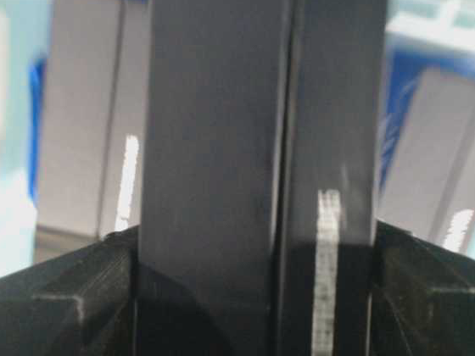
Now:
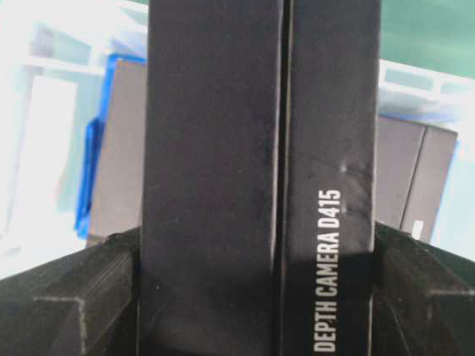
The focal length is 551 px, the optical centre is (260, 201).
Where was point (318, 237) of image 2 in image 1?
moved
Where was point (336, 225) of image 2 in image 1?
moved
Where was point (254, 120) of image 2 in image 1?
moved
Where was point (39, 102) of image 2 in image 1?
out of view
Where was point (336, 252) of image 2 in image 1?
moved
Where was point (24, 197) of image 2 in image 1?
out of view
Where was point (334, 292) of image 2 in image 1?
moved
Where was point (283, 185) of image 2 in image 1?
moved
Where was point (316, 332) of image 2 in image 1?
moved
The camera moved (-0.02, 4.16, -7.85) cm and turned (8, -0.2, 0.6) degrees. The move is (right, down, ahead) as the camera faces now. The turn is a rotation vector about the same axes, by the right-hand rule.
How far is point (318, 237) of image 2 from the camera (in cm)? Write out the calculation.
In image 1: it moved, so can't triangulate
Estimated depth ≈ 12.1 cm
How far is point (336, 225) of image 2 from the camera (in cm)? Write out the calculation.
In image 1: it moved, so can't triangulate
Estimated depth ≈ 12.1 cm
